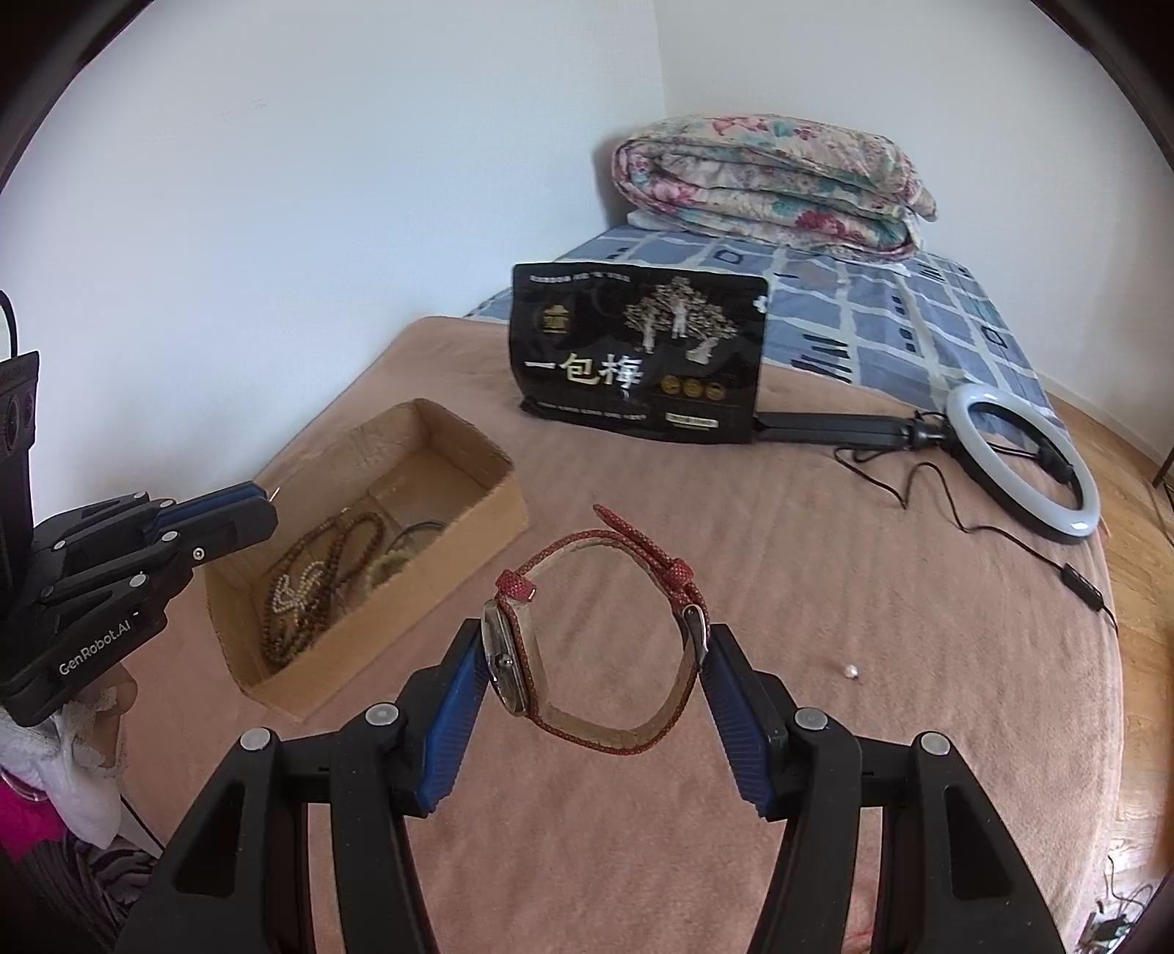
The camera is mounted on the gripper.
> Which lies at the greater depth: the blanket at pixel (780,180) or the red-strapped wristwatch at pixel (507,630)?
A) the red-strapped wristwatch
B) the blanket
B)
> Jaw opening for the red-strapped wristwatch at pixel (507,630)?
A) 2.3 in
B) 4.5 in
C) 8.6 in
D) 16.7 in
A)
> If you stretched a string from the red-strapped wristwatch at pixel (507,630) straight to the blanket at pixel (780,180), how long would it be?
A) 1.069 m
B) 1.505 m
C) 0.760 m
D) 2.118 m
A)
